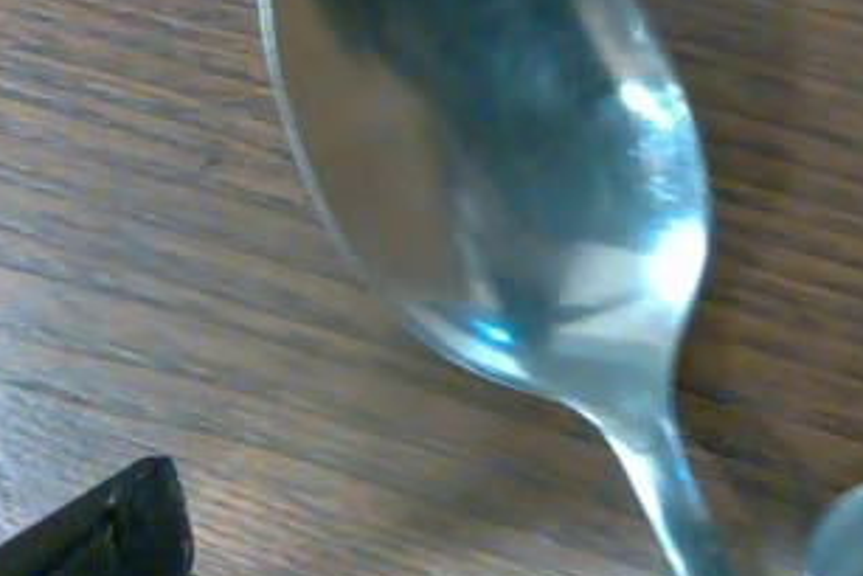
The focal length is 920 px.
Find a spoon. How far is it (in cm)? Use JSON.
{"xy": [476, 82], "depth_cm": 10.4}
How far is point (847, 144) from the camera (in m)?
0.11
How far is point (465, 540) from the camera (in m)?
0.11
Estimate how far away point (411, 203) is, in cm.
10.5
